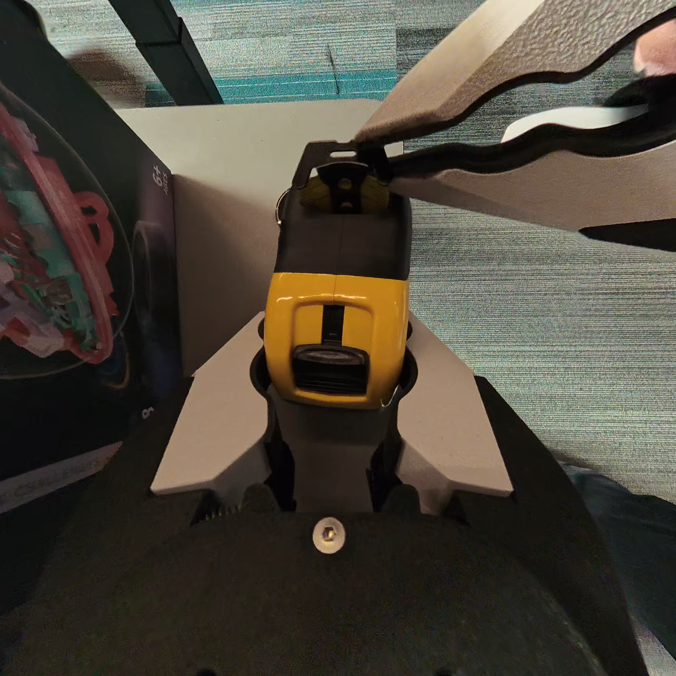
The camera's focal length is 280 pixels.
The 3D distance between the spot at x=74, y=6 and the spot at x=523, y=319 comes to 200.3 cm.
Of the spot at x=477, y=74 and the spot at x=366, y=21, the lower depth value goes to the spot at x=477, y=74.
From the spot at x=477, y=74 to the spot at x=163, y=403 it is 11.4 cm.
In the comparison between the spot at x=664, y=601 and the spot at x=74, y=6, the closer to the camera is the spot at x=664, y=601.
